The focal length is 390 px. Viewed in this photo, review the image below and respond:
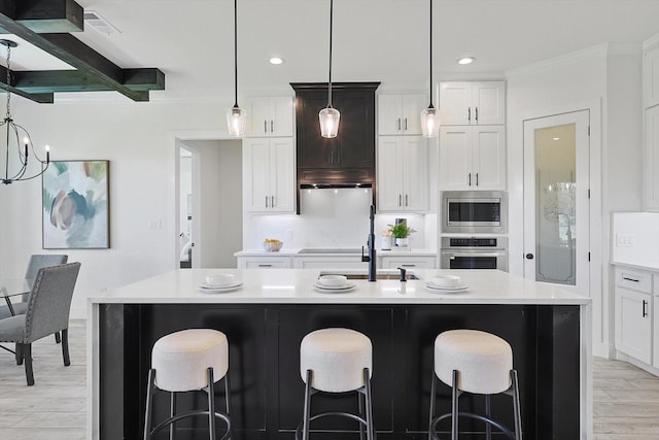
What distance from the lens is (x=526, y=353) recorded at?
2.21 m

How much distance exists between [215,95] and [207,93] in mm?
104

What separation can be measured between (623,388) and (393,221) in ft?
8.91

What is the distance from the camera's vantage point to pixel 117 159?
5.00m

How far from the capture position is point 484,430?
2.19 m

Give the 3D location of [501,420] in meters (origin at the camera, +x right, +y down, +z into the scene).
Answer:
(0.96, 1.12, 2.20)

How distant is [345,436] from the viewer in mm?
2207

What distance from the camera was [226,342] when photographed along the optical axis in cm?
200

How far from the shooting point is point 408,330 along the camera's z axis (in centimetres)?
220

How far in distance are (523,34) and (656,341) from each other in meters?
2.70

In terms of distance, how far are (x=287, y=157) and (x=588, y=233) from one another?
3173mm

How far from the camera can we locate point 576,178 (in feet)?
12.3

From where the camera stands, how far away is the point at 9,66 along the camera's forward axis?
3889mm

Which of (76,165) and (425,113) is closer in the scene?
(425,113)

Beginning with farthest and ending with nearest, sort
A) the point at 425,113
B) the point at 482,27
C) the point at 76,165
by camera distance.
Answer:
the point at 76,165
the point at 482,27
the point at 425,113

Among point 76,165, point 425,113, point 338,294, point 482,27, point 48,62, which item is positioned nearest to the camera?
point 338,294

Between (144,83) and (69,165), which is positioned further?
(69,165)

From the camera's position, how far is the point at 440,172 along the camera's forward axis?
427 cm

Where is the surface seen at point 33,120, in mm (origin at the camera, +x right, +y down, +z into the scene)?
(-3774, -1273, 5023)

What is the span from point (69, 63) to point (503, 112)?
166 inches

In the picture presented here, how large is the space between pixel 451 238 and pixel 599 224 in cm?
134

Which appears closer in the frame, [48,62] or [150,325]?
[150,325]

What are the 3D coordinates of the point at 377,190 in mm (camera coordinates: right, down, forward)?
(554, -346, 4562)
